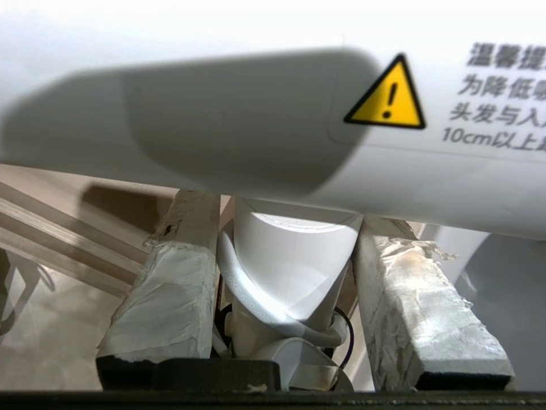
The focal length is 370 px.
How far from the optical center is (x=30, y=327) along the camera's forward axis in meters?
0.817

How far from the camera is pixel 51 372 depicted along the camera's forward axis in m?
0.846

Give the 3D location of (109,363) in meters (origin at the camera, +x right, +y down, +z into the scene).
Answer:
(-0.032, 0.031, 0.069)

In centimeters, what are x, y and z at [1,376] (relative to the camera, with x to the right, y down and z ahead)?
(-63.4, 40.1, 79.9)

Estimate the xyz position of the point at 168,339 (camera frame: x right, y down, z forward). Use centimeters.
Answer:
(-2.2, 2.8, 7.5)

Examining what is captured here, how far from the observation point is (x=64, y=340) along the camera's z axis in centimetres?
85.2

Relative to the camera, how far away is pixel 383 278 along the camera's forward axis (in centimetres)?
9.9

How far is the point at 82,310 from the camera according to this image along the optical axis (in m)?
0.864

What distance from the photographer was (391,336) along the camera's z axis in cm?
9.0

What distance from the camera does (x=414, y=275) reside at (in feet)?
0.319

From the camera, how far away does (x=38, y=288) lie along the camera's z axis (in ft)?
2.679

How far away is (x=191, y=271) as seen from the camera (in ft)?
0.302
